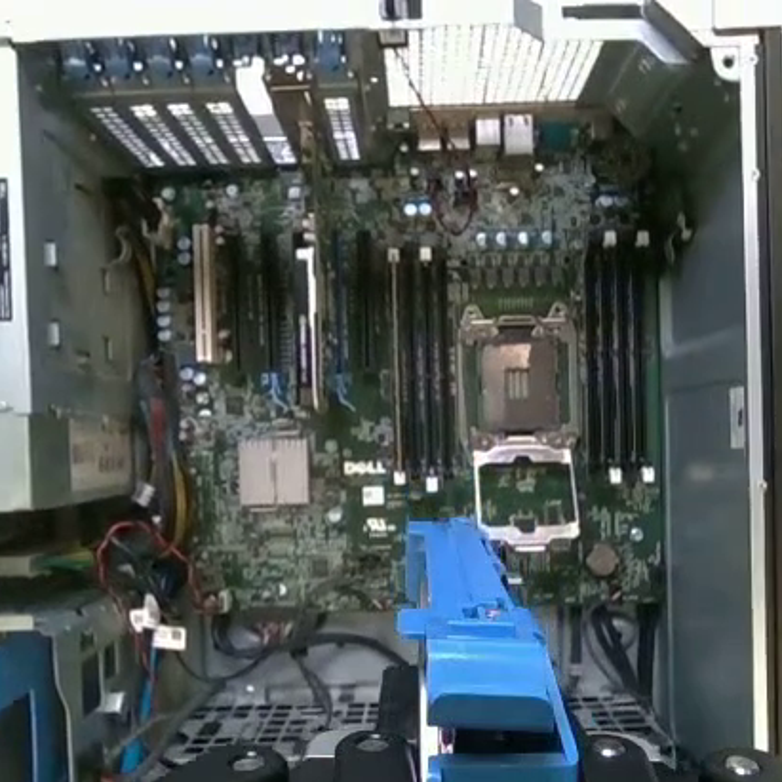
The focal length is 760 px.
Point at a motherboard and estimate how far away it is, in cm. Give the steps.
Pixel: (406, 341)
Endpoints: (179, 389), (657, 375)
Apparent span = sqrt((657 - 179)**2 + (389 - 375)**2) = 478 px
Physical span ~ 31.4 cm
Distance = focal length * physical span / apparent span = 760 * 31.4 / 478 = 49.9 cm
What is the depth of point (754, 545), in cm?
35.3
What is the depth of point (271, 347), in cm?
49.5
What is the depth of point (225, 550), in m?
0.506
